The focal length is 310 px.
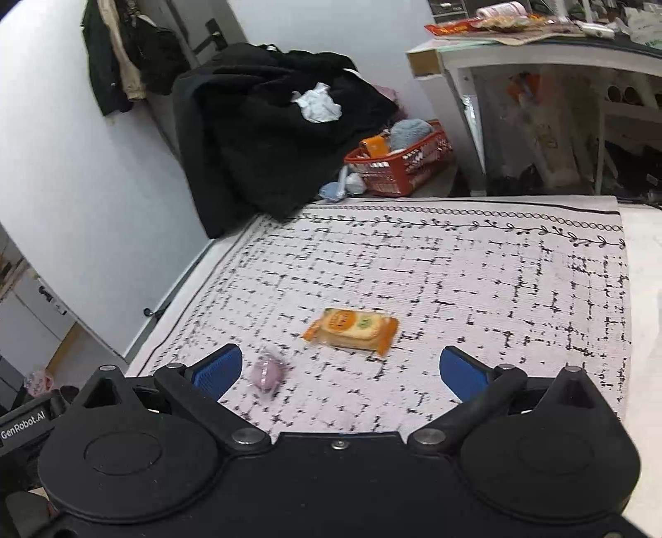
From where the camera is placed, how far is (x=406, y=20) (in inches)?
22.03

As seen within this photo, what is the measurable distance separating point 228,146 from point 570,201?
1.809 ft

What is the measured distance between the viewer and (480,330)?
0.266 meters

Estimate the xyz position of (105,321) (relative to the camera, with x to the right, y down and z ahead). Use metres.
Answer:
(-1.060, 0.223, 1.093)

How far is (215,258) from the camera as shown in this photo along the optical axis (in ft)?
1.898

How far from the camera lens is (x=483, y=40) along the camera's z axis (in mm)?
259

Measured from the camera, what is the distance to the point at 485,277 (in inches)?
11.88

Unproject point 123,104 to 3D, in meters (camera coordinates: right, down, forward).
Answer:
(-0.927, -0.719, 0.938)

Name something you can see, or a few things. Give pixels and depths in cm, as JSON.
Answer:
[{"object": "purple wrapped snack", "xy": [268, 373], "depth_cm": 31.6}, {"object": "orange cookie packet", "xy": [352, 329], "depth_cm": 30.8}]

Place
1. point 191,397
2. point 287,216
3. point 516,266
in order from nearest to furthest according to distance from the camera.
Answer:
point 191,397 < point 516,266 < point 287,216

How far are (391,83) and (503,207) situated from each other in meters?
0.564

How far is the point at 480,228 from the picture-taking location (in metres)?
0.351

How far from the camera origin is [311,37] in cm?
69.7

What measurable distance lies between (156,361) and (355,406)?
37.1 centimetres

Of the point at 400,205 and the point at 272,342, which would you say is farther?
the point at 400,205

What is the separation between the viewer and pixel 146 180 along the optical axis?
48.23 inches

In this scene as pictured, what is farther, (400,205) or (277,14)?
(277,14)

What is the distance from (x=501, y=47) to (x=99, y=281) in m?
1.522
